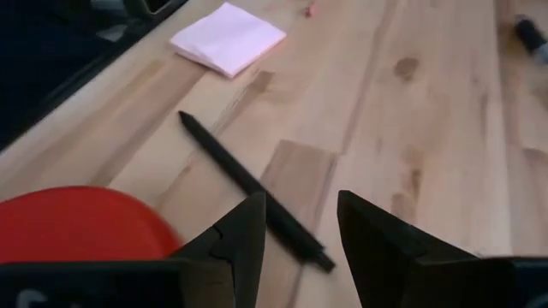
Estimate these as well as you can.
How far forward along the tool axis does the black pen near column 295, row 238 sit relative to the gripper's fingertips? ~0.019 meters.
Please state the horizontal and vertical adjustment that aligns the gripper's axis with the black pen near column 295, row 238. Left: 0.003 meters and down: 0.032 meters.
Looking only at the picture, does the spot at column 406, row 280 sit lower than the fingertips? Yes.
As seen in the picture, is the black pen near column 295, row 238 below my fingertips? Yes.
